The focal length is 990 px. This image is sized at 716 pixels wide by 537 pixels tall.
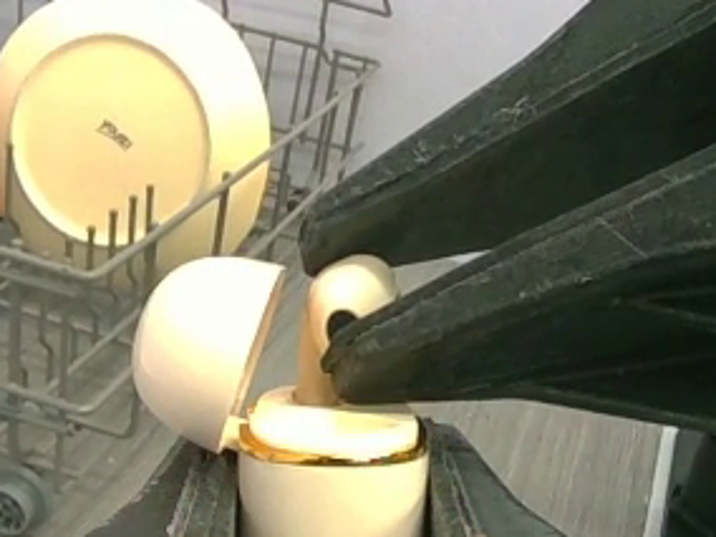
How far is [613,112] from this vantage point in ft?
0.416

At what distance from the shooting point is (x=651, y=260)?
0.374ft

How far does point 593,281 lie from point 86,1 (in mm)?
580

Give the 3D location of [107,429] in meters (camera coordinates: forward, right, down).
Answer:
(0.546, -0.140, 0.090)

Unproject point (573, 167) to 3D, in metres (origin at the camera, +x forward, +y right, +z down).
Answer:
(0.132, 0.029, -0.013)

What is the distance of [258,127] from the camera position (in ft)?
2.049

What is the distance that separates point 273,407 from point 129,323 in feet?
1.861

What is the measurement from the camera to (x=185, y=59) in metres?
0.614

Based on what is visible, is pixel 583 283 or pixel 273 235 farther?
pixel 273 235

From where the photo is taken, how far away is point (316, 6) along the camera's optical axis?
847 millimetres

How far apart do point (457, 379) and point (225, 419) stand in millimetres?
34

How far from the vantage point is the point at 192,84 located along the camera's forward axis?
613 mm

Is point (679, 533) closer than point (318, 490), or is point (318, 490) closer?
point (318, 490)

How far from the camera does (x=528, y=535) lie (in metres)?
0.095

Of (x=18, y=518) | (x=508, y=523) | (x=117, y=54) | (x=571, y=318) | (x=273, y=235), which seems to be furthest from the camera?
(x=273, y=235)

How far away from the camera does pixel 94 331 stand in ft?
2.100

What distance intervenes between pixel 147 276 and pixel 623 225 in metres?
0.549

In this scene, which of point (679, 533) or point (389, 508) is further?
point (679, 533)

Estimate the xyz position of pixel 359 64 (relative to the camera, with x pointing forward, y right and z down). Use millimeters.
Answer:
(846, 1, -172)

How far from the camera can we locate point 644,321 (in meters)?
0.126

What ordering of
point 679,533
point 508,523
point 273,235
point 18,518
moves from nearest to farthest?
point 508,523, point 18,518, point 679,533, point 273,235

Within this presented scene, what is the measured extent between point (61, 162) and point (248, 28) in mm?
287

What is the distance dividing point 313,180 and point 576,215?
2.534 ft
